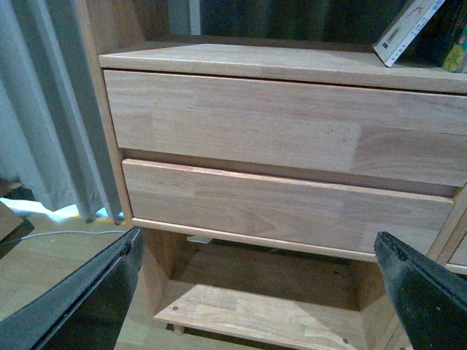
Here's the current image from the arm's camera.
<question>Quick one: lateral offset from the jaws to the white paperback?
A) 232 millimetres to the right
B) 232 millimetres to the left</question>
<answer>A) 232 millimetres to the right</answer>
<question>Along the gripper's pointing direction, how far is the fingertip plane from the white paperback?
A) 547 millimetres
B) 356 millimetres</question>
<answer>B) 356 millimetres</answer>
